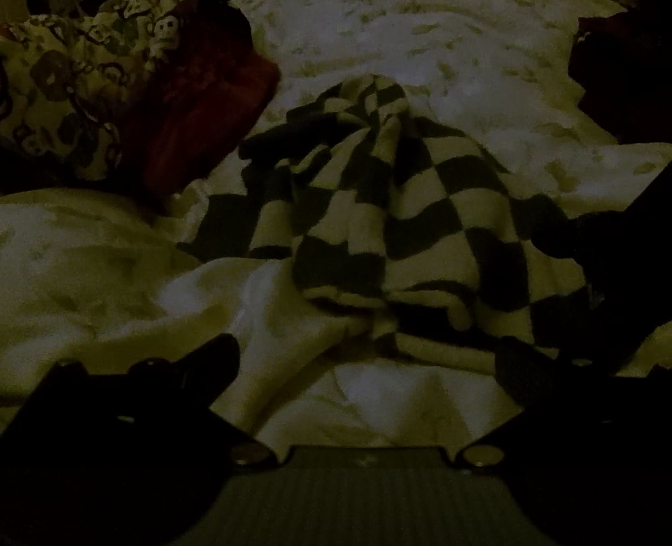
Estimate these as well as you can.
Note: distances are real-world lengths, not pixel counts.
1. Measure how far the spot at pixel <88, 166> and the spot at pixel <524, 281> are from each other.
453 mm
2. the depth at the spot at pixel <526, 252>?
247 mm
3. What's the spatial distance between the spot at pixel <282, 99> and the black-and-white checkered garment at <393, 218>?
368 mm
4. How far back from the lens is the dark red cloth at <199, 111>?
495 mm
5. Point to the white bed cover.
<414, 30>
6. Does this frame include the patterned cartoon-print cloth? True or false?
true
